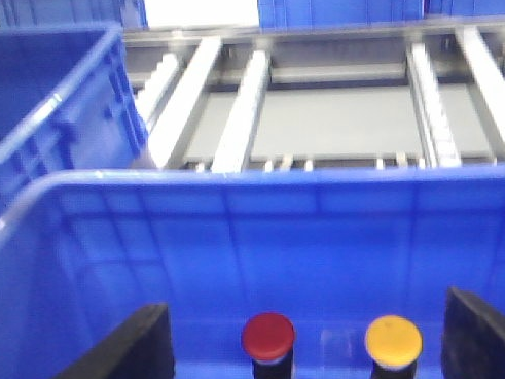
70 mm of clearance, enough for the red button at (268, 334)?
Answer: yes
Can you estimate how wide the yellow button at (394, 341) actually is (mm)? Roughly is fine.
Answer: 37
